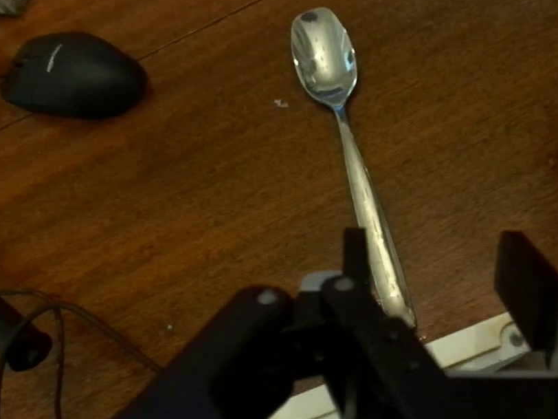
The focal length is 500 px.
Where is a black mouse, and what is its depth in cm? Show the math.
Position in the image: (73, 78)
Edges: (12, 66), (146, 83)
Span in pixels = sqrt((146 - 12)^2 + (83 - 66)^2) = 135 px
Actual span: about 9.4 cm
Depth = focal length * actual span / span in pixels = 500 * 9.4 / 135 = 34.8 cm
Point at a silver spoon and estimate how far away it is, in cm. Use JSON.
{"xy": [324, 55], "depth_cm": 30.9}
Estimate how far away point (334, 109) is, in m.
0.31
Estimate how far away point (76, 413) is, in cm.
28.6
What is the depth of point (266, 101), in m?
0.34
